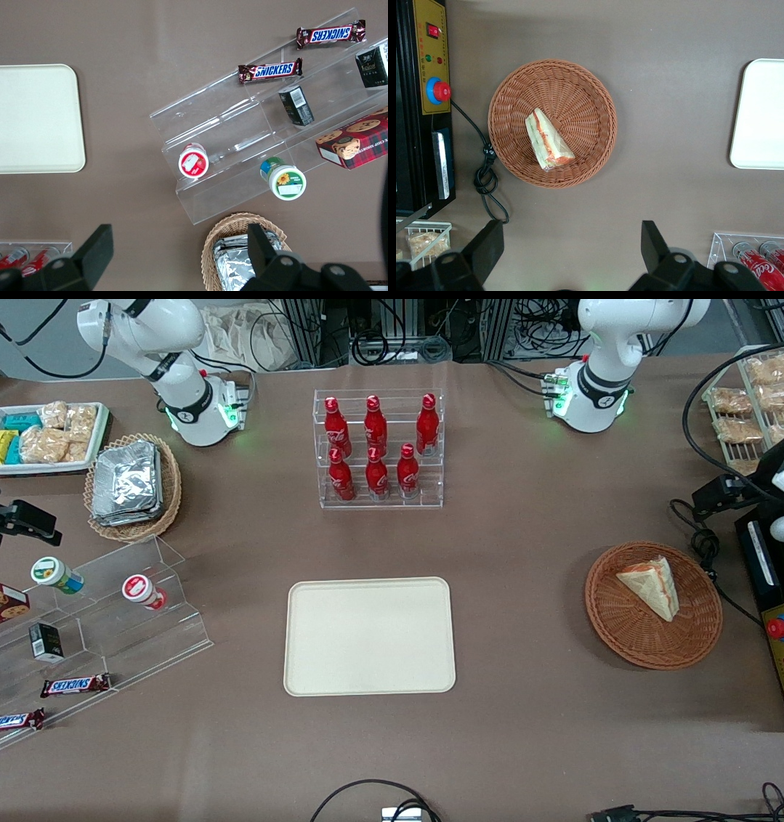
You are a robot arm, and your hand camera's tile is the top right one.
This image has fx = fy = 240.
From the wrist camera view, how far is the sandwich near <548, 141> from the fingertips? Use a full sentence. The straight-line distance between the gripper tips and the sandwich near <548, 141> is 34.6cm.
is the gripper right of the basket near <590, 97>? No
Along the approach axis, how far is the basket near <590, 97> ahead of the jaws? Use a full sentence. The forward offset of the basket near <590, 97> from the gripper's fingertips along the gripper's axis is 41.3cm.
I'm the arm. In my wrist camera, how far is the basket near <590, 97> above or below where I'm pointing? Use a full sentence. The vertical component of the basket near <590, 97>'s offset from the gripper axis, in the wrist image, is 10.5cm up.
